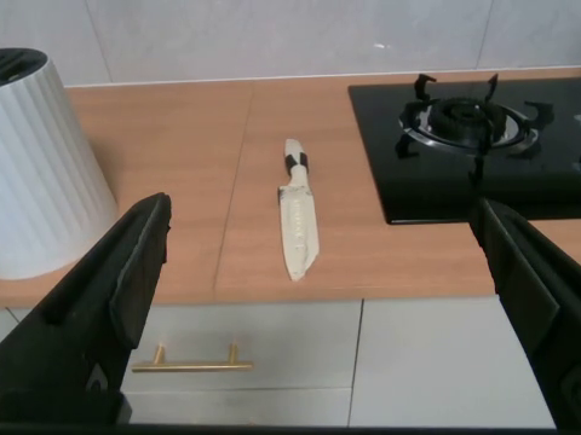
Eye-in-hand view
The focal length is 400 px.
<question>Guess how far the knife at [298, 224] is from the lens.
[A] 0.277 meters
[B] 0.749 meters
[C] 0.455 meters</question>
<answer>[C]</answer>
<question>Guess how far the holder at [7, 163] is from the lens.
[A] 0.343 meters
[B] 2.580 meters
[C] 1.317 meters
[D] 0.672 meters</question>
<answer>[A]</answer>
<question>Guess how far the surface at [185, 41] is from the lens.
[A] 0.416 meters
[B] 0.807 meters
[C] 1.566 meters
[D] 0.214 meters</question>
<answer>[B]</answer>
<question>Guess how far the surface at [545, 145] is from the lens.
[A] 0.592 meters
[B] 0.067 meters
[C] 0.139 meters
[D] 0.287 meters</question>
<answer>[A]</answer>
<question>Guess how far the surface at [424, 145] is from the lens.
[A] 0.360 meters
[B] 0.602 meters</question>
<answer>[B]</answer>
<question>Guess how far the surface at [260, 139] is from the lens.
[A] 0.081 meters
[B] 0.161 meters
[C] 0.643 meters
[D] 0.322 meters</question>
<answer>[C]</answer>
